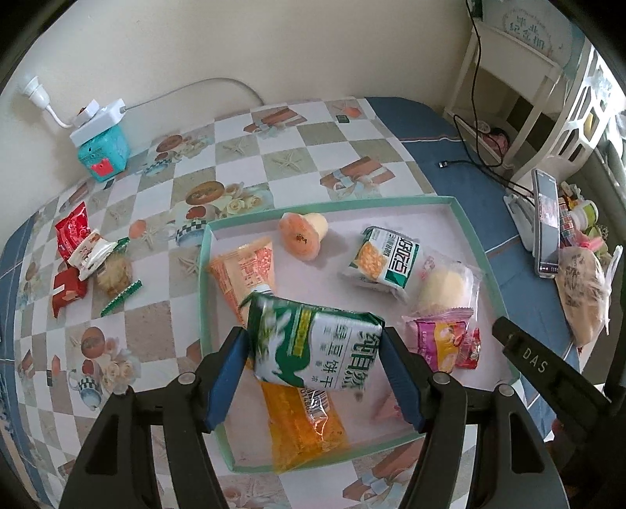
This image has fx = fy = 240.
Depth reading at the shallow green-rimmed tray at (473, 239)? Reply in plain English. The camera depth at the shallow green-rimmed tray at (473, 239) is 23.4 cm.
Say whether the orange packet at (305, 431) sits closer to the lens than the worktop at (274, 157) does. Reply YES or NO. YES
Depth check: which is nearer the camera, point (356, 375) or point (238, 239)? Reply in plain English. Between point (238, 239) and point (356, 375), the nearer to the camera turns out to be point (356, 375).
Tell me the distance from the viewpoint to point (213, 322). Reply in plain English. The distance between the lens and point (213, 322) is 20.6 cm.
I'd like to know which is nearer the camera: point (407, 186) or point (129, 268). Reply in plain English. Between point (129, 268) and point (407, 186), the nearer to the camera turns out to be point (129, 268).
Of point (162, 364) and point (310, 320), is the latter farther from the camera? Reply YES or NO. NO
